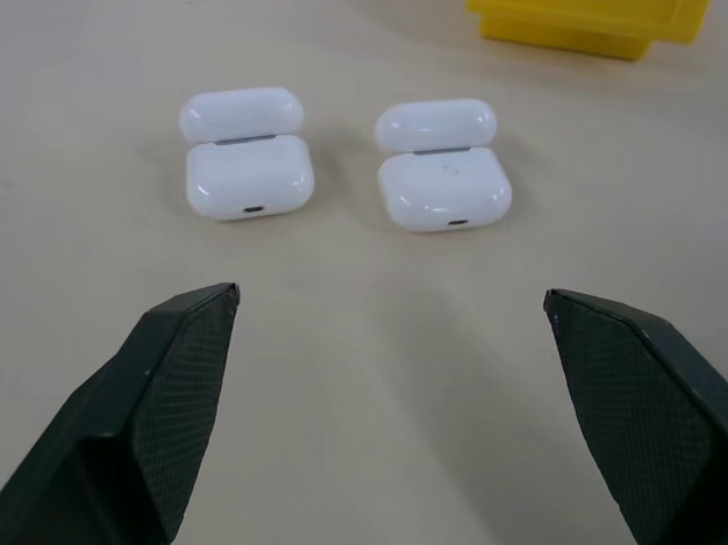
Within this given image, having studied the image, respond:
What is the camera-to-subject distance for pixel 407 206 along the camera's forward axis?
173mm

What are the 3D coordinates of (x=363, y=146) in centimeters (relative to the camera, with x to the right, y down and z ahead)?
(0.0, -5.6, 20.4)

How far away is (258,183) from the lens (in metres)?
0.17

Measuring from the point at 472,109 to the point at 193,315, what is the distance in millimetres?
152

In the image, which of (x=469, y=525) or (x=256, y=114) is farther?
(x=256, y=114)

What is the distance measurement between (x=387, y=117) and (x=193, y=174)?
0.08 meters

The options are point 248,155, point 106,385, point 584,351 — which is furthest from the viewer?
point 248,155

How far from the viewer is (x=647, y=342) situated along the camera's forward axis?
69 millimetres

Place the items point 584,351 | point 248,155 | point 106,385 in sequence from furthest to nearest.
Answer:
point 248,155 → point 584,351 → point 106,385

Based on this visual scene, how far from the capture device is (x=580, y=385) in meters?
0.09

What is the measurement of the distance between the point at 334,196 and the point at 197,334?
0.388 ft

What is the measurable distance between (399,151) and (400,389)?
103 millimetres

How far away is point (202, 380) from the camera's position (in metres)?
0.08

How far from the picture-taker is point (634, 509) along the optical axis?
6.8 cm

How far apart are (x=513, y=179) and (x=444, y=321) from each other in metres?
0.08

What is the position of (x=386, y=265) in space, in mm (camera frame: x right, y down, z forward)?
(8, -2, 165)

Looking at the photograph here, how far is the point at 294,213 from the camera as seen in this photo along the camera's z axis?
0.592ft

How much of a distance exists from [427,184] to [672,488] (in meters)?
0.13

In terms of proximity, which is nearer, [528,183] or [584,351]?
[584,351]

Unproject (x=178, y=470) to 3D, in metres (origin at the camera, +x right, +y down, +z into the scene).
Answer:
(-0.028, 0.030, 0.068)

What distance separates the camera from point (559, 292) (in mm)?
97

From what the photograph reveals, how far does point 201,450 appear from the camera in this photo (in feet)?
0.25

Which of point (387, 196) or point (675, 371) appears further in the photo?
point (387, 196)
